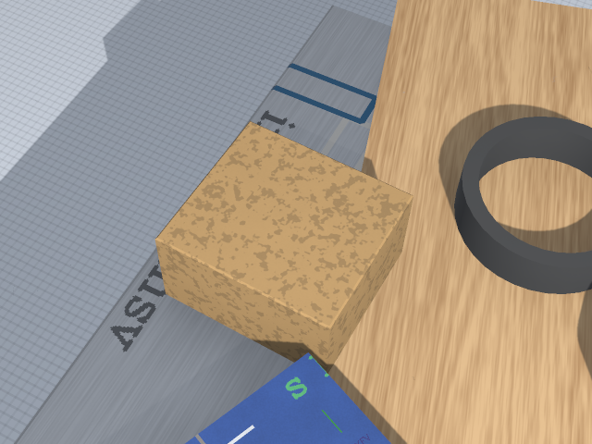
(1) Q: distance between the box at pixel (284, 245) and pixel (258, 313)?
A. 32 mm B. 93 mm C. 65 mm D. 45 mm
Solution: A. 32 mm
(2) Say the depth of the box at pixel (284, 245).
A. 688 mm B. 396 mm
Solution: B. 396 mm
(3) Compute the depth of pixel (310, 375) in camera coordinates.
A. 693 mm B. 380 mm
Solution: B. 380 mm
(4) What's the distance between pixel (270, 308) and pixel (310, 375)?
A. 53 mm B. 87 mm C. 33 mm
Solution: C. 33 mm
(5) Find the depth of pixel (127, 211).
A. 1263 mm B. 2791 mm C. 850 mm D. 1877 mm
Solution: A. 1263 mm
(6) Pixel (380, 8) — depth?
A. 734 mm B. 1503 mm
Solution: B. 1503 mm
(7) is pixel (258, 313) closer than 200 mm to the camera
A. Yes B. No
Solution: B. No
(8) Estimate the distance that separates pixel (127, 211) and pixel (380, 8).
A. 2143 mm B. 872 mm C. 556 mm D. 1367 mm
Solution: C. 556 mm
